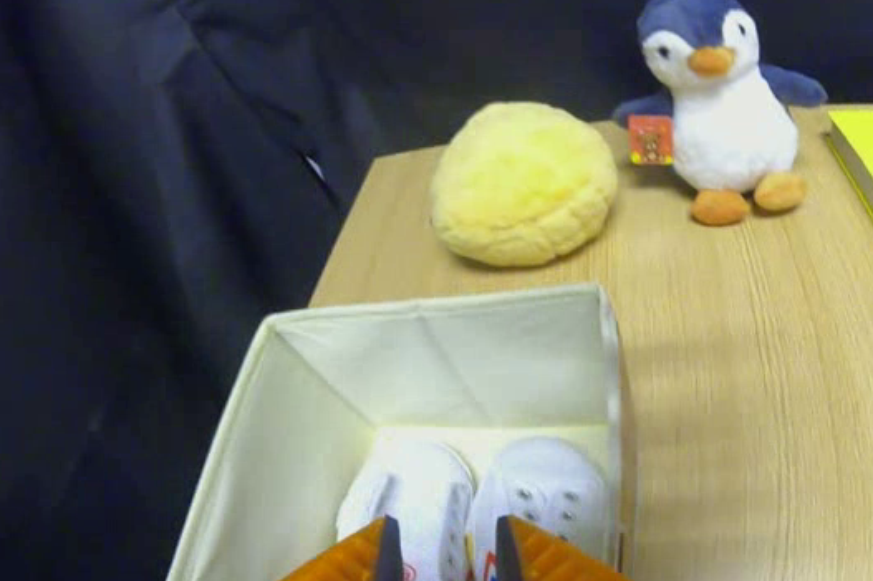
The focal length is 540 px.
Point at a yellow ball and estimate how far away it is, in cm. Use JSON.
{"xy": [529, 176], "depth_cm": 40.3}
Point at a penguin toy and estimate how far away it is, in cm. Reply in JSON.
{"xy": [734, 134], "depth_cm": 37.7}
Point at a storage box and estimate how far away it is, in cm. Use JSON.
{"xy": [484, 369], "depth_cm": 30.2}
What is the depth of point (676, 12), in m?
0.33
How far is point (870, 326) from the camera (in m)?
0.32
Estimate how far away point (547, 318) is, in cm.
25.7
